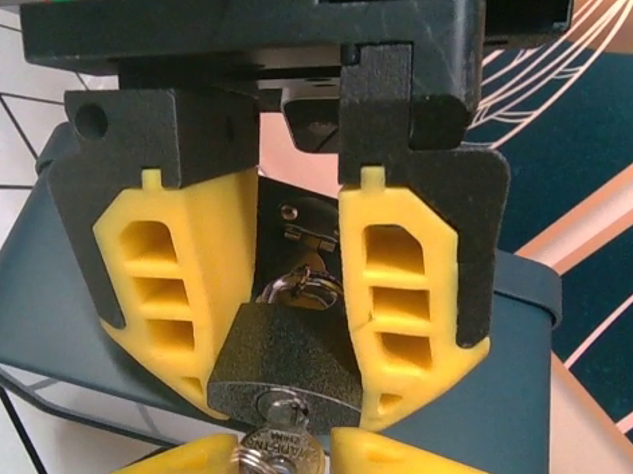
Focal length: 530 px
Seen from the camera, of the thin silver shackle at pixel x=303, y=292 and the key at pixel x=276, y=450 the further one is the thin silver shackle.
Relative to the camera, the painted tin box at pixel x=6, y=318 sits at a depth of 129 millimetres.
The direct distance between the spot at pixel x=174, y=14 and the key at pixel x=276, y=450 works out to 71 millimetres.
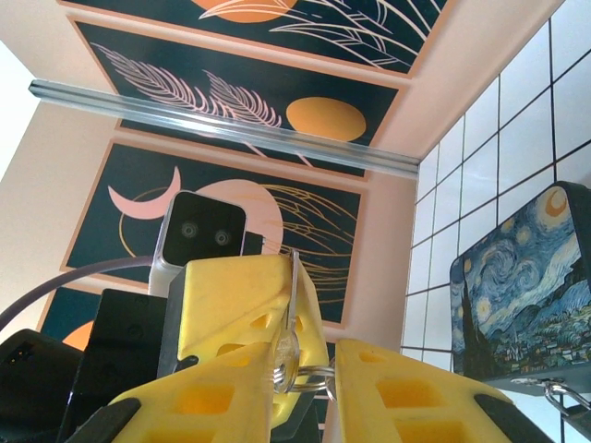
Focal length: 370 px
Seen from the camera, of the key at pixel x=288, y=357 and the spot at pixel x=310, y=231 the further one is the spot at pixel x=310, y=231.
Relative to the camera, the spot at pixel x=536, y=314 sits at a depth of 255 millimetres.
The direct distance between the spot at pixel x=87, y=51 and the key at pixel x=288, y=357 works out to 863 millimetres.
